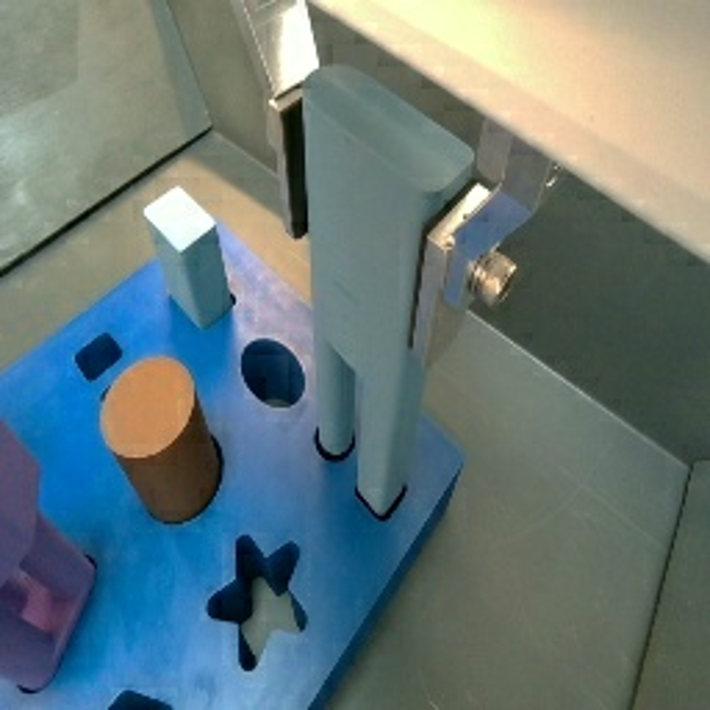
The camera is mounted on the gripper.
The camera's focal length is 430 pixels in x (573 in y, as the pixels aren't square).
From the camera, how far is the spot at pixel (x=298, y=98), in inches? about 5.1 in
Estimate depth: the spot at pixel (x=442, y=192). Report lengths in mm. about 105 mm
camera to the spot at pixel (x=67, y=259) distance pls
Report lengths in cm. about 37.3 cm
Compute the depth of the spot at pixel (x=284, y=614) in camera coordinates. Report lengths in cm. about 24.0 cm
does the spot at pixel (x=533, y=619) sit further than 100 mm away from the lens yes
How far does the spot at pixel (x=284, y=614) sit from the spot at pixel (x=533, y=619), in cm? about 14.2 cm
